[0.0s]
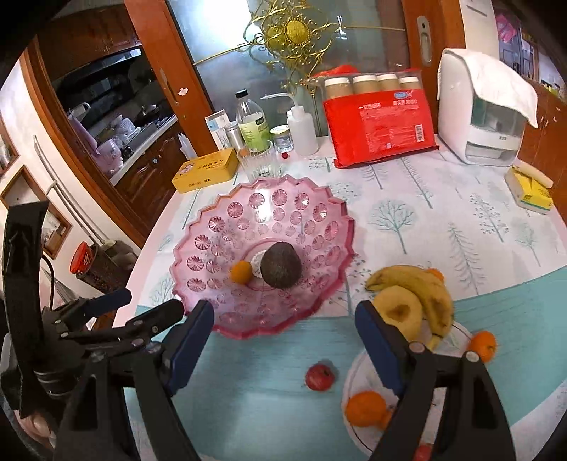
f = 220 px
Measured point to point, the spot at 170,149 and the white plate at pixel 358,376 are 71.3 in apart.
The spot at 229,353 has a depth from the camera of 10.7 in.
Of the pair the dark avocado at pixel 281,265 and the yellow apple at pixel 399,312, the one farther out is the dark avocado.
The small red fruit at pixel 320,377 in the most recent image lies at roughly 8.1 in from the camera.
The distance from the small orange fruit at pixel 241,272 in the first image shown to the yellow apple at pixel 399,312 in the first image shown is 8.8 in.
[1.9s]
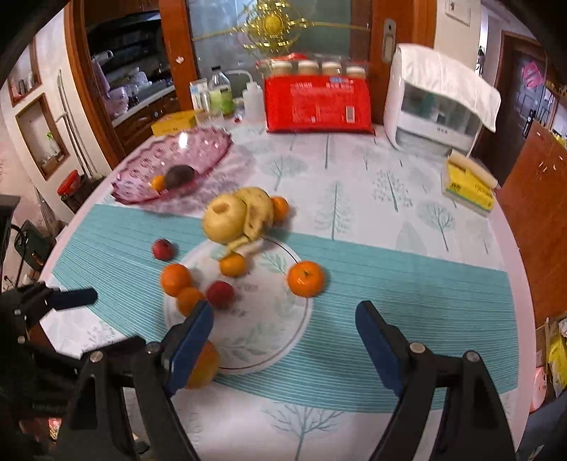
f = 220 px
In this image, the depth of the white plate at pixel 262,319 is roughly 9.9 in.
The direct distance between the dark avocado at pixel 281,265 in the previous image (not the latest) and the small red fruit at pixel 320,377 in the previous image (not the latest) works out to 5.7 in.
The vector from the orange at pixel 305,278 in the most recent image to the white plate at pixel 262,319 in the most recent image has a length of 2.9 in.
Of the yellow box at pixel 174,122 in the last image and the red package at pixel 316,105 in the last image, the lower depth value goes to the red package.
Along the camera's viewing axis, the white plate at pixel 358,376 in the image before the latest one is 8.5 in out.
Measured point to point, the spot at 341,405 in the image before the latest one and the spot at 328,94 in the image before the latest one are 20.7 in apart.
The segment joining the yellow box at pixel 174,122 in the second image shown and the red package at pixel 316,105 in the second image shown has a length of 18.3 in.
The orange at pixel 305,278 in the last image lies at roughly 9.6 in from the camera.
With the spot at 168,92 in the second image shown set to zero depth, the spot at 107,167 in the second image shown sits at -9.0 in.
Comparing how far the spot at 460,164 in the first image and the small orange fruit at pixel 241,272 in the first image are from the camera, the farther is the spot at 460,164 in the first image.
